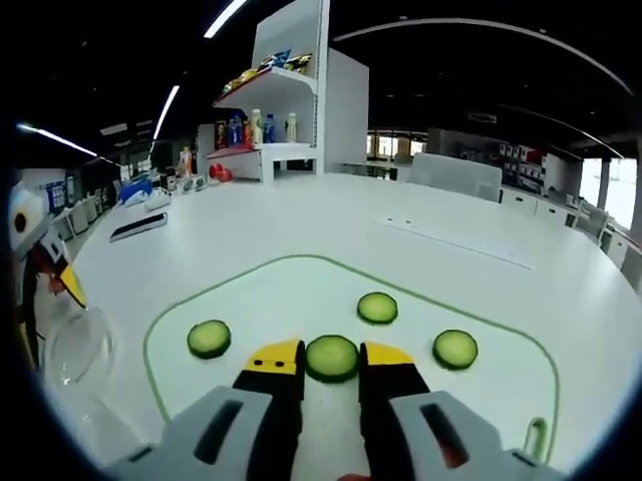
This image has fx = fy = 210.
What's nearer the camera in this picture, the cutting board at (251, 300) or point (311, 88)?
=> cutting board at (251, 300)
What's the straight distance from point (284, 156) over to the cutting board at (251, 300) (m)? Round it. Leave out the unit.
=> 0.83
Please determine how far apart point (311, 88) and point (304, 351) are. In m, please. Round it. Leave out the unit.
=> 1.11
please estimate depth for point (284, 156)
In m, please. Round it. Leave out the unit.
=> 0.86
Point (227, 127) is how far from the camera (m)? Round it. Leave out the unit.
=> 1.05
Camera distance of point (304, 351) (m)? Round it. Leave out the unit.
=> 0.11
